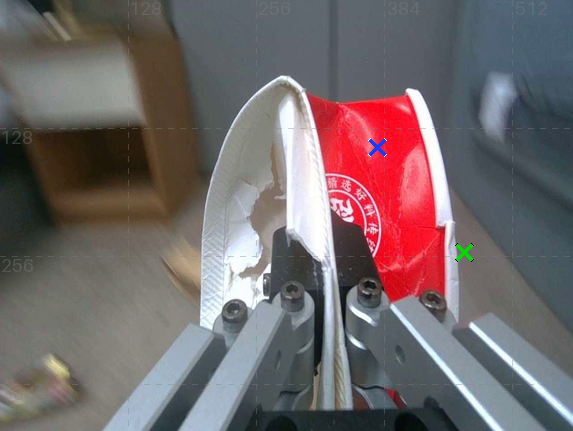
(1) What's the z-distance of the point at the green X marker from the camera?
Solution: Roughly 67.0 cm
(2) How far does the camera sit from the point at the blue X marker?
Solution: Roughly 16.9 cm
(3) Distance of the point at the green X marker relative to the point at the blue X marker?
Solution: Roughly 62.5 cm
